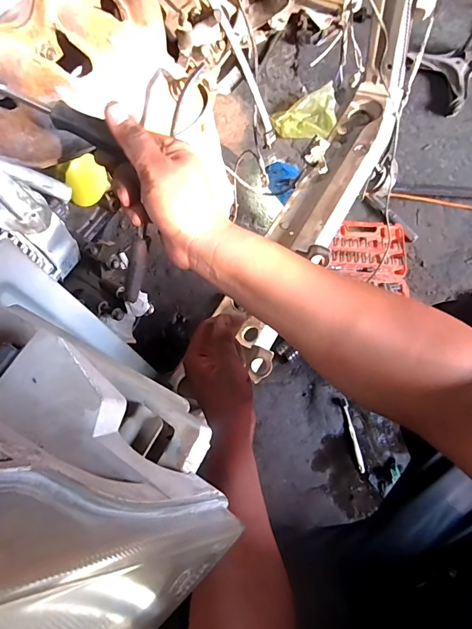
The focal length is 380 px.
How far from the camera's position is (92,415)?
0.162m

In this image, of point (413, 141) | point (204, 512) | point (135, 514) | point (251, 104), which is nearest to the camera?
point (135, 514)

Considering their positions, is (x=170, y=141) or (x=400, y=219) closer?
(x=170, y=141)

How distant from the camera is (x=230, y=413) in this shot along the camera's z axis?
0.400 metres

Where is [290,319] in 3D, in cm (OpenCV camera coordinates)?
(4.7, 0.4, 32.3)

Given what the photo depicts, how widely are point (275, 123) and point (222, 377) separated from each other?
1.267m

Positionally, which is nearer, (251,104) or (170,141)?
(170,141)

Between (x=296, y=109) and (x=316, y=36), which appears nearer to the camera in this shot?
(x=296, y=109)

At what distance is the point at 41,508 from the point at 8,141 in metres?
0.348

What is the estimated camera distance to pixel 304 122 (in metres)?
1.410

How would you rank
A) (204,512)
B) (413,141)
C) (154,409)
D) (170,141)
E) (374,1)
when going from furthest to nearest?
(413,141) > (374,1) > (170,141) > (154,409) > (204,512)

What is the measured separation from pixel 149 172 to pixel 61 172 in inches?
8.01

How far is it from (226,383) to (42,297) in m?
0.206

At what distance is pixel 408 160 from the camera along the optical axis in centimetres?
133.2

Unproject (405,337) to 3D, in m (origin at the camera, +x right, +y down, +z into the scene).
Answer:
(0.133, 0.018, 0.298)

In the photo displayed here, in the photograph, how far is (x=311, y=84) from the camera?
4.866ft

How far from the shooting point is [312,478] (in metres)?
0.952

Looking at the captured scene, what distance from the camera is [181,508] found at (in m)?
0.150

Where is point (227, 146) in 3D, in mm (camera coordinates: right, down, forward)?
(-32, -624, 1408)

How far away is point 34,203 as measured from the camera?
0.293 m

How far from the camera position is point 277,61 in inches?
61.72

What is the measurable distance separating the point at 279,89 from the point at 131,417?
1.646 meters

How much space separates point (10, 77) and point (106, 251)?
0.200m
